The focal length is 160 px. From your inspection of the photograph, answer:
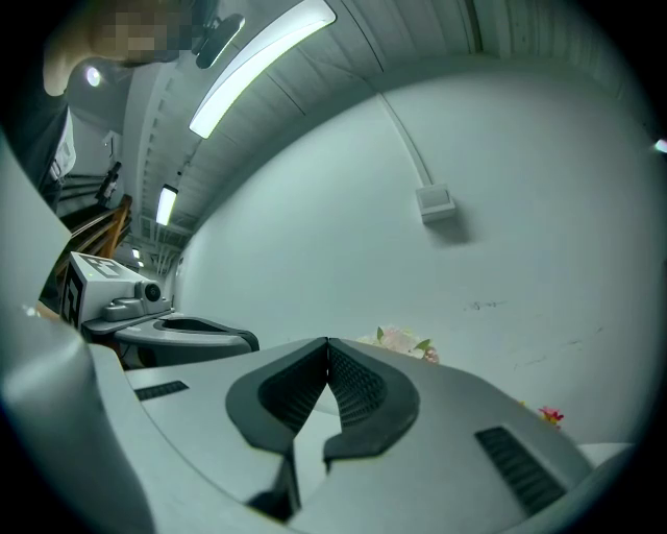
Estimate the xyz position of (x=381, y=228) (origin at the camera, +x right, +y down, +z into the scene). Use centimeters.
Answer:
(14.5, -10.8, 46.0)

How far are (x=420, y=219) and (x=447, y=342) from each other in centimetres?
32.5

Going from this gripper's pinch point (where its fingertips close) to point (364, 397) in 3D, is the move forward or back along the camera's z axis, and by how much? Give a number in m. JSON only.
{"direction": "back", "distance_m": 0.044}

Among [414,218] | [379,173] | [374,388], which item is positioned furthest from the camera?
[379,173]

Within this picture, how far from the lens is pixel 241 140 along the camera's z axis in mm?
1339

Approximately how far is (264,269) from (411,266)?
2.118 feet

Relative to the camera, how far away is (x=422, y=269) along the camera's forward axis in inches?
14.59

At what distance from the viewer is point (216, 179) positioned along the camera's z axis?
182.0 centimetres

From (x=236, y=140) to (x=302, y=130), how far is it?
0.983 m

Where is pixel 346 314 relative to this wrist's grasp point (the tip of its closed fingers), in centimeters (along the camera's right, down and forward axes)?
(4.4, 9.4, 34.5)

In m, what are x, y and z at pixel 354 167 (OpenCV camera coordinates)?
(0.086, -0.402, 0.589)

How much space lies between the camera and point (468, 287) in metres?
0.302

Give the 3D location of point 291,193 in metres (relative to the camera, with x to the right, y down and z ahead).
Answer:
(-0.228, -0.380, 0.785)

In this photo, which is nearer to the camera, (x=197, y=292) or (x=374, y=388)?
(x=374, y=388)

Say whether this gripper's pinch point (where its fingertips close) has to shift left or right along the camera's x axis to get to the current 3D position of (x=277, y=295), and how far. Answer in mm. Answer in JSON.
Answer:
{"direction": "left", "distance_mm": 229}

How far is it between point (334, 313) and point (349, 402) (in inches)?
16.07

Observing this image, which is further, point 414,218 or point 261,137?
point 261,137

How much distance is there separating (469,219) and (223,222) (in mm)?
1817

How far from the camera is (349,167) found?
23.84 inches

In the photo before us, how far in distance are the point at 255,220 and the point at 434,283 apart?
1004 millimetres

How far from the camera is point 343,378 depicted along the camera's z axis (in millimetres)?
79

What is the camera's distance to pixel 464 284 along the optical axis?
1.012 feet

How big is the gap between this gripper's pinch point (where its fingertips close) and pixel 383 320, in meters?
0.330

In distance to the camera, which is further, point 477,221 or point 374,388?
point 477,221

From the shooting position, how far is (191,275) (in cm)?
173.8

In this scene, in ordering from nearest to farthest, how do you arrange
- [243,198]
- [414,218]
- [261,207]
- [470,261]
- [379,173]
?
1. [470,261]
2. [414,218]
3. [379,173]
4. [261,207]
5. [243,198]

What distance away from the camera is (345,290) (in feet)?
1.554
